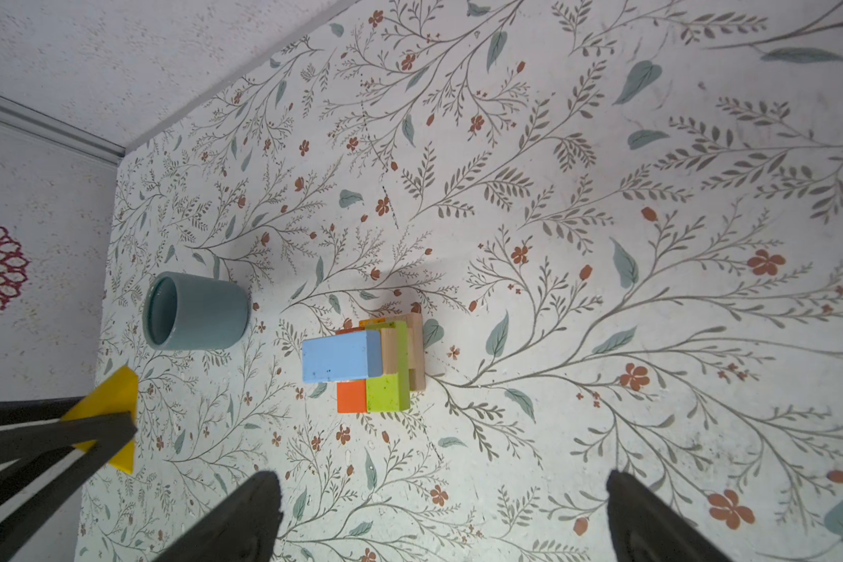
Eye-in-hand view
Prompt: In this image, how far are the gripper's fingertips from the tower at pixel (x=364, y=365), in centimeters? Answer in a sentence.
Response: The distance from the fingertips to the tower at pixel (x=364, y=365) is 13.4 centimeters.

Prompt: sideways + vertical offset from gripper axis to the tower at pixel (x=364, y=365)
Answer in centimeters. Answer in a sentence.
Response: Move the gripper 4.9 centimeters to the left and 4.6 centimeters down.

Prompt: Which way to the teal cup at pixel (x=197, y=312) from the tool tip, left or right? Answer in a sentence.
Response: Relative to the end effector, the teal cup at pixel (x=197, y=312) falls on the left.

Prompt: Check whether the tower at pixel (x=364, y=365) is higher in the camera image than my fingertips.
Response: Yes.

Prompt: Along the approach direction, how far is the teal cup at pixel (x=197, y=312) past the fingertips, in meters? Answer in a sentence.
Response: The gripper's remaining advance to be level with the teal cup at pixel (x=197, y=312) is 0.245 meters.

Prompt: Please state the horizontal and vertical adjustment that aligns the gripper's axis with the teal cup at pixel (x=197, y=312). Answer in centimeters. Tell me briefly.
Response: Go 24.8 centimeters to the left and 8.0 centimeters down.

